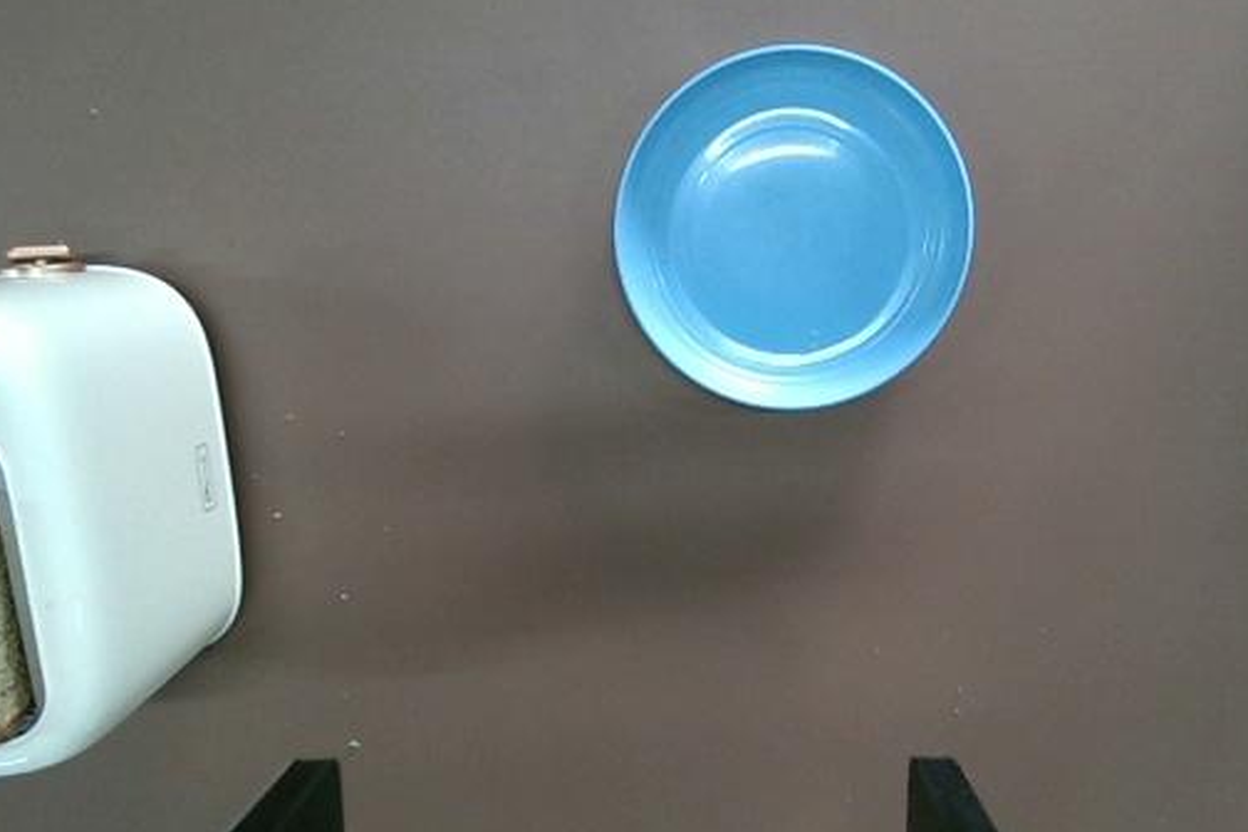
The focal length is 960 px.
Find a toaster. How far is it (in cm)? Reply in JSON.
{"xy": [55, 370], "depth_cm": 41.8}
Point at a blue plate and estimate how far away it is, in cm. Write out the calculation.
Pixel: (793, 206)
Edges: (793, 45), (793, 407)
Apparent span = 407 - 45 = 362 px
Physical span ≈ 19.7 cm
Distance = focal length * physical span / apparent span = 960 * 19.7 / 362 = 52.2 cm
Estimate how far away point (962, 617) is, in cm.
60.7
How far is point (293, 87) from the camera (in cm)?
52.9
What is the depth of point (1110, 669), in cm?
61.8
